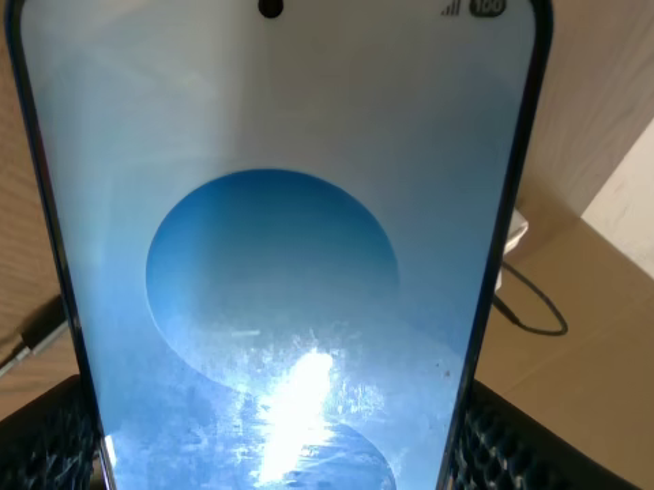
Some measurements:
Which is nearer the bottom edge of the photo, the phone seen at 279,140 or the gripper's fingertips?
The gripper's fingertips are nearer the bottom of the photo than the phone seen at 279,140.
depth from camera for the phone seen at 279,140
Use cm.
The range from the camera to the phone seen at 279,140 is 6.9 cm.
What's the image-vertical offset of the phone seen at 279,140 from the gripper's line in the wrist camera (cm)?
On the wrist cam picture, the phone seen at 279,140 is away from where the fingers aim, vertically, by 5.7 cm up.
